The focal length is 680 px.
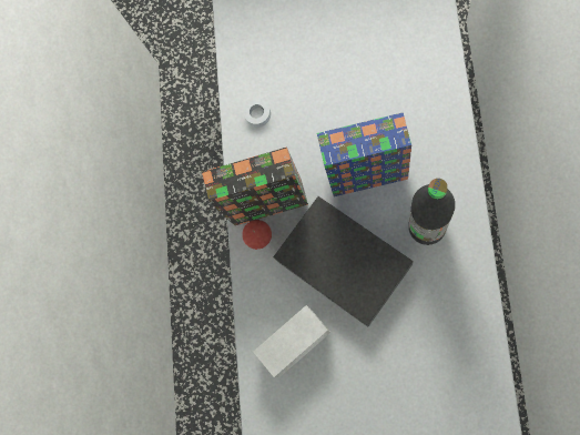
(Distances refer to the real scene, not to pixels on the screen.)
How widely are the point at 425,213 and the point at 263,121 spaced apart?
45.2 centimetres

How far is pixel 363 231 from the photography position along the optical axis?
1.33 meters

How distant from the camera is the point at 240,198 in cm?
124.9

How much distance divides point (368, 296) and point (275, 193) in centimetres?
26.7

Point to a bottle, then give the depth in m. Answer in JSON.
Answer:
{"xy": [430, 212], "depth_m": 1.152}

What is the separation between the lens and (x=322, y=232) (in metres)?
1.34

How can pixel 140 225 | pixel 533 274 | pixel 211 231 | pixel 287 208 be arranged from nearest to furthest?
pixel 287 208 → pixel 533 274 → pixel 140 225 → pixel 211 231

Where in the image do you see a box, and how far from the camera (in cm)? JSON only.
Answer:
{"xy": [255, 186], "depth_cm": 121.2}

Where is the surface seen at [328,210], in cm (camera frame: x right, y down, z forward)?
(7.7, -1.4, 135.1)

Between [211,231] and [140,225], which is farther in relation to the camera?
[211,231]

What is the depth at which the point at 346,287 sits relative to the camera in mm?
1311

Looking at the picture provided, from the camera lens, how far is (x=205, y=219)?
2153 millimetres

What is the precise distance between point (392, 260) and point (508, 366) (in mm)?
301

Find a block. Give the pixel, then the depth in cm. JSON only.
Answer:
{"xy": [292, 342], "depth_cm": 128.0}

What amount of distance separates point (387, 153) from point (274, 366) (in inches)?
17.68

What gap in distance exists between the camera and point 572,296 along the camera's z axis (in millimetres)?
1318

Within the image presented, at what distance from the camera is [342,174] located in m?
1.27

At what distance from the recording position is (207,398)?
2.03 meters

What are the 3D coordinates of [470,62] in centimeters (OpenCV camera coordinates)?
(57.3, -49.0, 214.5)

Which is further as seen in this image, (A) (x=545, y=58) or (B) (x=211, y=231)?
(B) (x=211, y=231)
